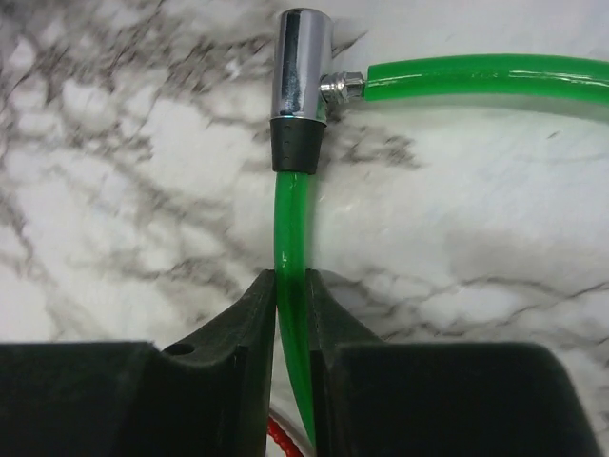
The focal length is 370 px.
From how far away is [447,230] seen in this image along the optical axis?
138mm

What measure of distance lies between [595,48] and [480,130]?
0.145ft

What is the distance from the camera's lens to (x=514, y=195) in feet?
0.432

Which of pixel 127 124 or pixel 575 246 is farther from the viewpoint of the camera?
pixel 127 124

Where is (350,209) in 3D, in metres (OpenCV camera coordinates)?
(0.017, -0.008, 0.148)

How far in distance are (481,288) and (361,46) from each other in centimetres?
10.4

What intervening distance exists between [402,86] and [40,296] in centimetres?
20.5

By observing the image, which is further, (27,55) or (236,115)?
(27,55)

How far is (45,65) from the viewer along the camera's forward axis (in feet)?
0.643

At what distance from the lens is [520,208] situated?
13.1 centimetres

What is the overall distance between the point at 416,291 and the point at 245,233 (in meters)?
0.074

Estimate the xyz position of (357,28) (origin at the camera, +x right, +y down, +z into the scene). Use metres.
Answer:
(0.020, -0.081, 0.149)

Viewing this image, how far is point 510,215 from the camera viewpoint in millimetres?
132

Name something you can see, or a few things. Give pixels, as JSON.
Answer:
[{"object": "green cable lock", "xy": [293, 238]}]

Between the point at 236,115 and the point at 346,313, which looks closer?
the point at 346,313

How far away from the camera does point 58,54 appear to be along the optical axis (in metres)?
0.193

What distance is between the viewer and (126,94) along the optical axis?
18.1 cm

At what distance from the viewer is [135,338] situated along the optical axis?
0.582ft
